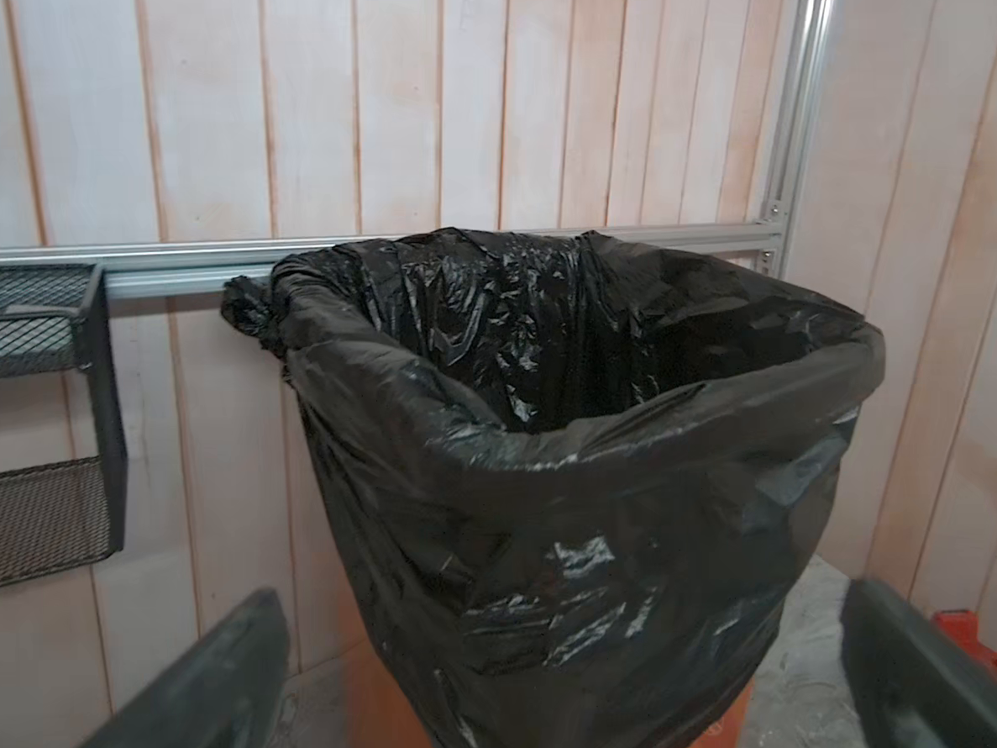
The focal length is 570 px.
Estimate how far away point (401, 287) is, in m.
0.430
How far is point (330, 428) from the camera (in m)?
0.271
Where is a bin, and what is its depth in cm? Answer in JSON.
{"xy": [560, 470], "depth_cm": 18.9}
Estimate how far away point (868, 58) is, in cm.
70.2
